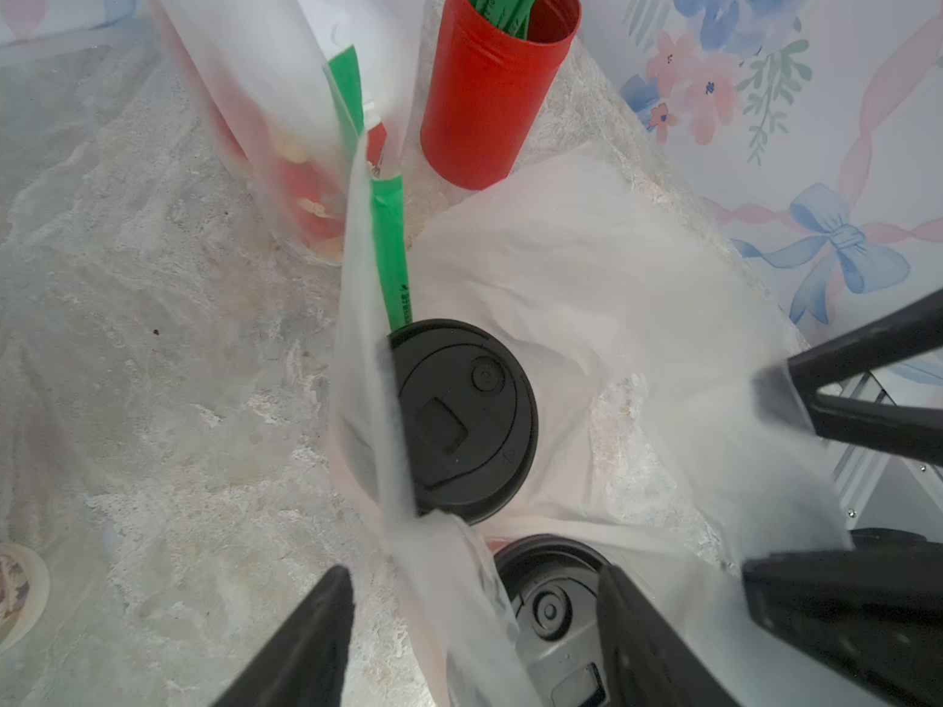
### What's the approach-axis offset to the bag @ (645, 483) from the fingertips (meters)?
0.234m

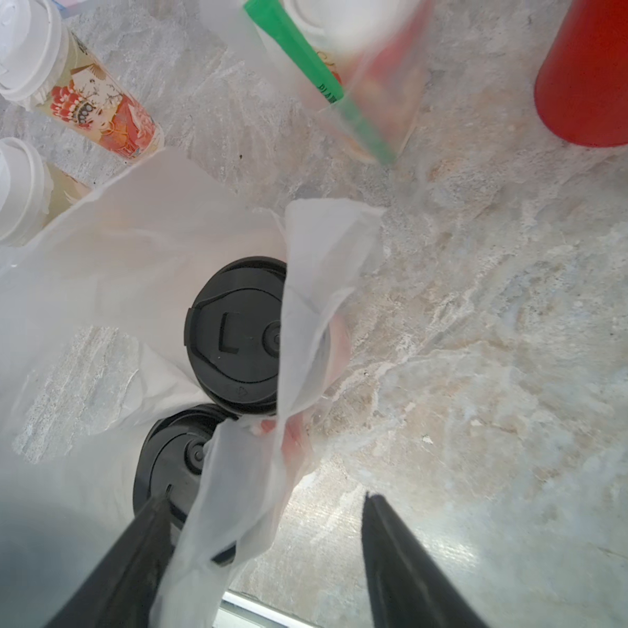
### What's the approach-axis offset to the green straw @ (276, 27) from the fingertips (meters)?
0.150m

